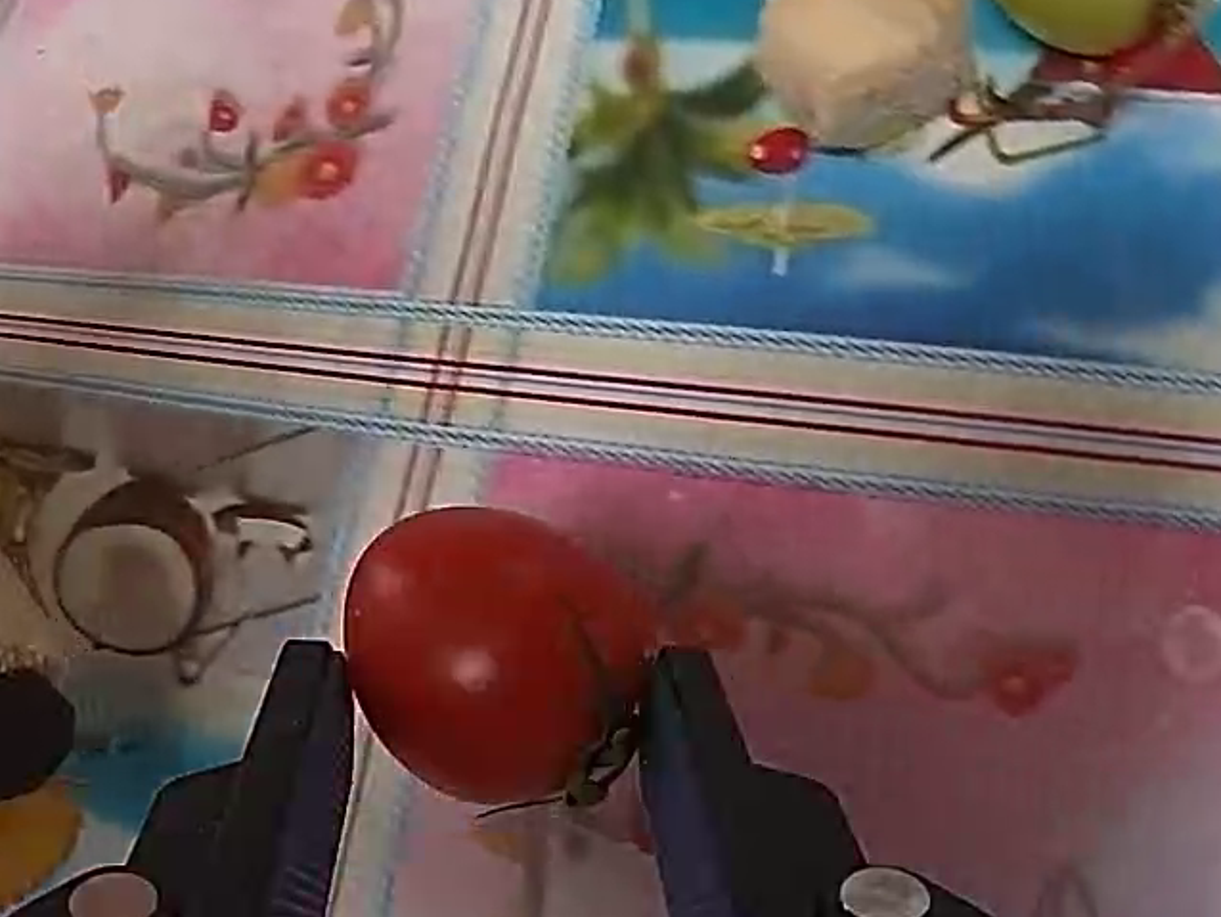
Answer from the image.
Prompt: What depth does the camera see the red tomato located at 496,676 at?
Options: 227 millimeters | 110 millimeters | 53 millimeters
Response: 110 millimeters

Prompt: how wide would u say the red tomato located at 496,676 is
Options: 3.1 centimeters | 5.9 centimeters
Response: 3.1 centimeters

